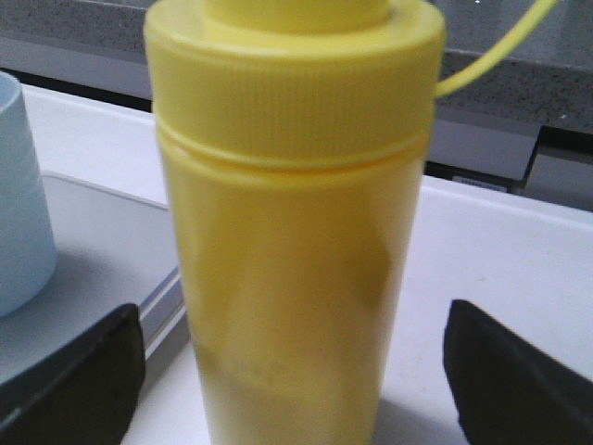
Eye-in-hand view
end effector tip to the grey speckled stone-like ledge at pixel (x=542, y=85) distance:
251 millimetres
fingertip-to-bottle at pixel (x=293, y=106) distance:
65 millimetres
fingertips to the cup at pixel (x=28, y=247) along approach axis:
67 millimetres
lateral correction for the cup at pixel (x=28, y=247):
109 millimetres left
